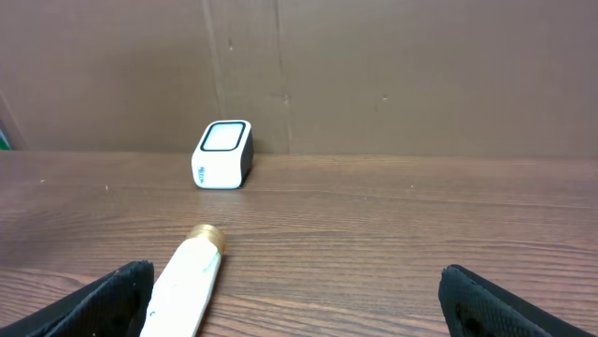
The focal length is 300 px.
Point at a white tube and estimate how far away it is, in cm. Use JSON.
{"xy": [181, 293], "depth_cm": 28.8}
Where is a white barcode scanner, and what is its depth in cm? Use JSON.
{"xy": [222, 154], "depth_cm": 52.3}
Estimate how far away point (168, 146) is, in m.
0.74
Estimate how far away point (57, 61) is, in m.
0.71
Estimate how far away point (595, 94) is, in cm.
50.0
